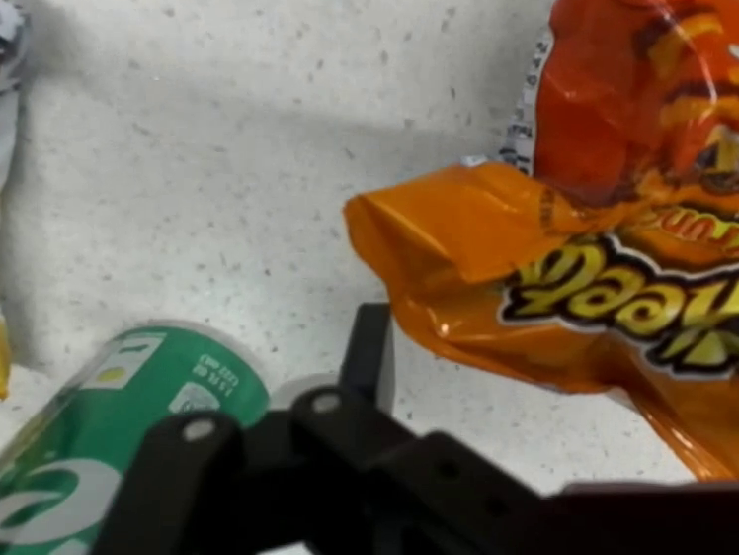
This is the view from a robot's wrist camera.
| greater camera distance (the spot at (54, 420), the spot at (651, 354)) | the spot at (54, 420) |
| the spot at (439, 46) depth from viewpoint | 17cm |
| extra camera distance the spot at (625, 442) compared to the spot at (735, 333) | 10cm |
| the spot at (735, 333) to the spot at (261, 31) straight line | 13cm |
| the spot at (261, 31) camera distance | 18cm |
